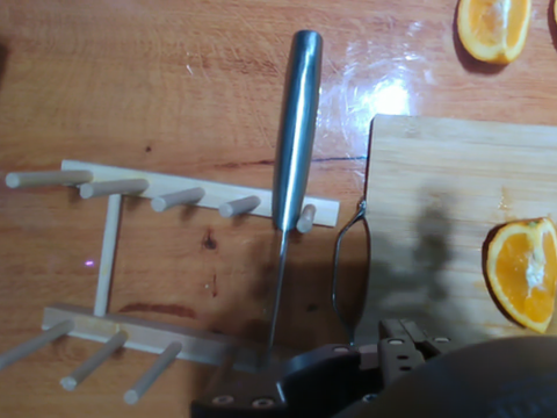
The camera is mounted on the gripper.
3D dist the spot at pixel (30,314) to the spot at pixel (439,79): 37.3 cm
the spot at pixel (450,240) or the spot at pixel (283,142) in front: The spot at pixel (283,142)
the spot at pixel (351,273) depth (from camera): 40.9 cm
